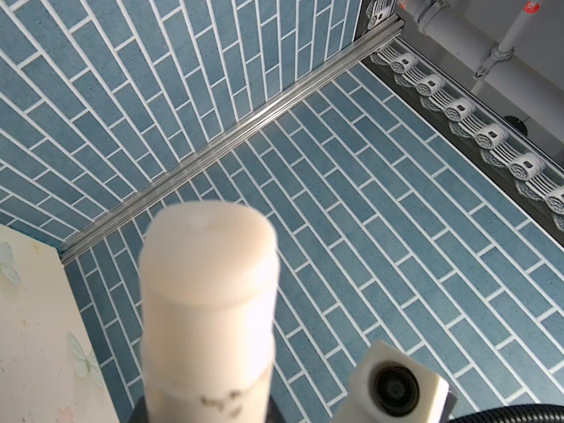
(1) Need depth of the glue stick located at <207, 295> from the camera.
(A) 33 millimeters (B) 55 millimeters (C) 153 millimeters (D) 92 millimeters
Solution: B
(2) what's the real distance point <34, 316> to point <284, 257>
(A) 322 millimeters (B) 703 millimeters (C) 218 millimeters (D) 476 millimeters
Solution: D
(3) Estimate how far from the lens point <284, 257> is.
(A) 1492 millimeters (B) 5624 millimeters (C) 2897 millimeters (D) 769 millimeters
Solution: D
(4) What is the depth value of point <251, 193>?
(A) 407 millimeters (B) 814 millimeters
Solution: B
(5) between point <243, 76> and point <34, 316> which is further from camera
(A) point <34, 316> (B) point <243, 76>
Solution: B
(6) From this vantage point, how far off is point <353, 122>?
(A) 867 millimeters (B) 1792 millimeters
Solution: A
